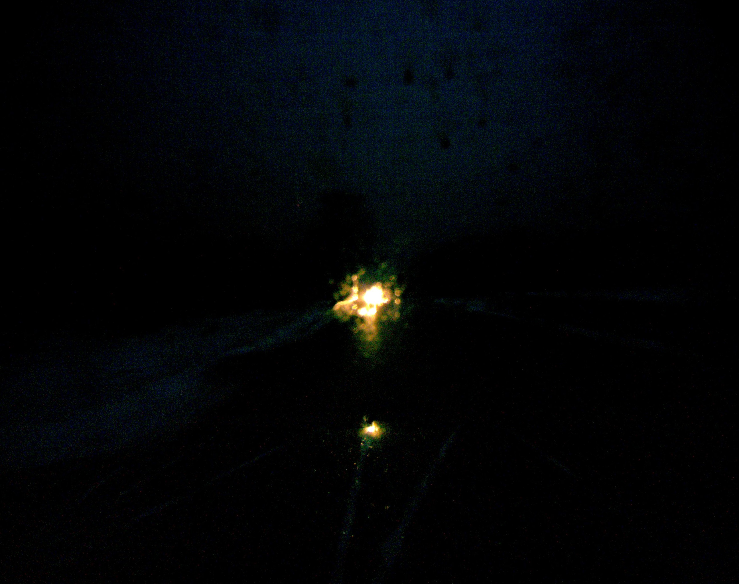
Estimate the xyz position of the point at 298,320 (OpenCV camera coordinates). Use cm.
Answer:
(-465, 166, 1667)

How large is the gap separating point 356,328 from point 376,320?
8.97ft

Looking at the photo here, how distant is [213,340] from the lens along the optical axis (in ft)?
38.9

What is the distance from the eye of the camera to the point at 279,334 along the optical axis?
1202 centimetres

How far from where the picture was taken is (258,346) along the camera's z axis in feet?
29.9

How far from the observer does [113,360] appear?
28.8ft

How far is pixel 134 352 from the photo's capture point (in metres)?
10.3

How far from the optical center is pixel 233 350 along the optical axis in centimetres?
859

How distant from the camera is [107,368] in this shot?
7.82 metres

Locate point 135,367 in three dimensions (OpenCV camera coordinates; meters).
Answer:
(-6.92, 2.14, 7.62)

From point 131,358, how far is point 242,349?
4.11m

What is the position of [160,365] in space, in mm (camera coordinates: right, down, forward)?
(-6394, 2133, 7872)

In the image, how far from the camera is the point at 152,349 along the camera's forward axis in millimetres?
10708

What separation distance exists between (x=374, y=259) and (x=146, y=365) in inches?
1244

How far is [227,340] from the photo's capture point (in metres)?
11.3

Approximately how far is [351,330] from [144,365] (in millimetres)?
6879
